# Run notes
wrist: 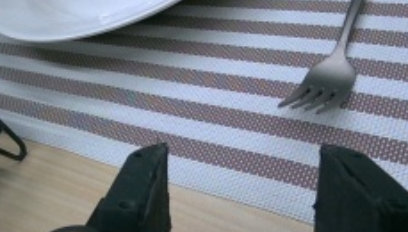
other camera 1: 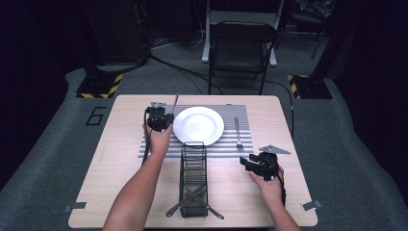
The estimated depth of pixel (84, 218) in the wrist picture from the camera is 18.1 cm.
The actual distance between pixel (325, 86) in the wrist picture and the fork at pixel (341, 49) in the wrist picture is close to 2.8 cm.
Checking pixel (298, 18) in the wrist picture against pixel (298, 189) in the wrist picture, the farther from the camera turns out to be pixel (298, 18) in the wrist picture.
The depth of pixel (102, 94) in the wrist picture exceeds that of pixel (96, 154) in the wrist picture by 3.1 cm.
